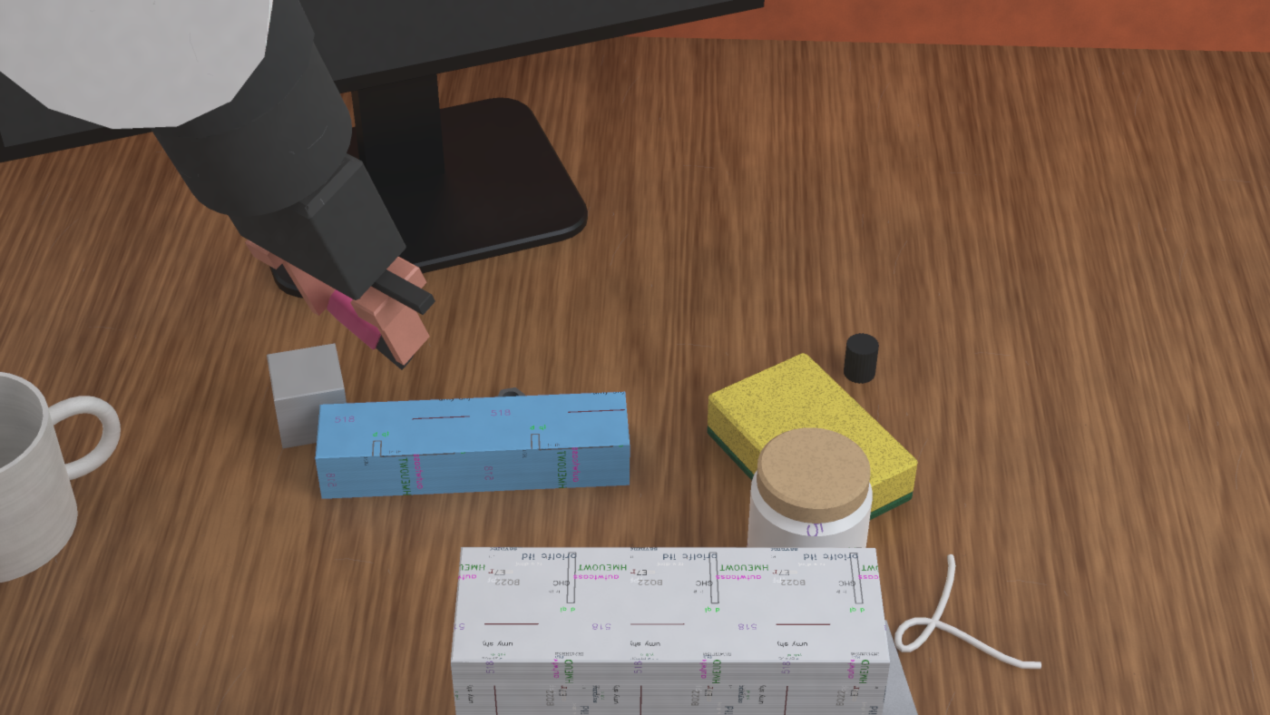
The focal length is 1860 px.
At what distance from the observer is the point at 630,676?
2.470 ft

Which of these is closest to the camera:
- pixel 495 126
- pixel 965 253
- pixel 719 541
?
pixel 719 541

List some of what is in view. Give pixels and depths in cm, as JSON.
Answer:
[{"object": "mug", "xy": [41, 473], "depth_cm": 102.9}]

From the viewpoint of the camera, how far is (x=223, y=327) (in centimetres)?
121.0

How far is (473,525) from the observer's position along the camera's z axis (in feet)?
3.553

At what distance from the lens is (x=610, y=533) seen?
1.079 meters

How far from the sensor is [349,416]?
43.24 inches

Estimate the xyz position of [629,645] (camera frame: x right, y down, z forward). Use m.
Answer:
(-0.002, 0.117, 0.752)

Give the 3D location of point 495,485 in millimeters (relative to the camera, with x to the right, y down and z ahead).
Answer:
(-82, 76, 1099)

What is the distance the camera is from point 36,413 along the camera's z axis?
3.492ft

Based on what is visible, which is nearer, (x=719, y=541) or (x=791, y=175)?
(x=719, y=541)

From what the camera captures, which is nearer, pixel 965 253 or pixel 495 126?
pixel 965 253

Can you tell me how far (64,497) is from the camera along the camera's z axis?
106.2 centimetres

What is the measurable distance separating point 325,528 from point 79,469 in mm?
148

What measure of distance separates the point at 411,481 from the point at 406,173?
0.963 feet

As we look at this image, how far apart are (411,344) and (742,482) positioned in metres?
0.339

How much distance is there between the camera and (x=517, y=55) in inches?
49.63

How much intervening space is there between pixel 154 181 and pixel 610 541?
1.551 feet
